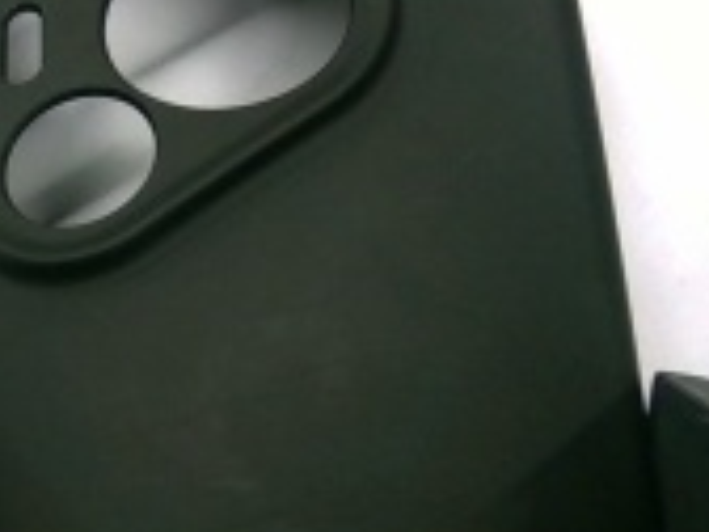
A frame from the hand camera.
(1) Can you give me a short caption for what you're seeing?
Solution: Close-up of a dark phone case's camera cutouts
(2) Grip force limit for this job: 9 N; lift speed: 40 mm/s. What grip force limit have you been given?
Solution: My grip force limit is 9 N.
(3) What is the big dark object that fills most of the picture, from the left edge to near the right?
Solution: It is a dark phone case with cutouts for the camera.
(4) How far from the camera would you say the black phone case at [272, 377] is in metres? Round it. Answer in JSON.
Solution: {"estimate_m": 0.09}
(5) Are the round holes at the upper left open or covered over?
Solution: Open
